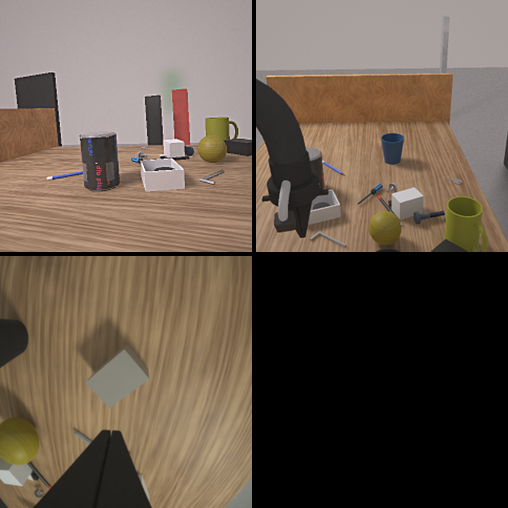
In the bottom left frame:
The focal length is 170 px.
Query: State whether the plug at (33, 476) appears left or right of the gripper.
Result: For the plug at (33, 476), it's left.
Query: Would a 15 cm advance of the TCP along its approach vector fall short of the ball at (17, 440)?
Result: nope
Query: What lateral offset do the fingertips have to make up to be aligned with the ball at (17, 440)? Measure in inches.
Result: Best guess: 5.4 in left.
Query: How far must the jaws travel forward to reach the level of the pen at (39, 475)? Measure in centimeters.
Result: Approximately 11.6 cm.
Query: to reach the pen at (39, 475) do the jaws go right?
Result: nope
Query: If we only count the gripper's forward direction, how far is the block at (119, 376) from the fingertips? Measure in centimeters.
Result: Close to 7.9 cm.
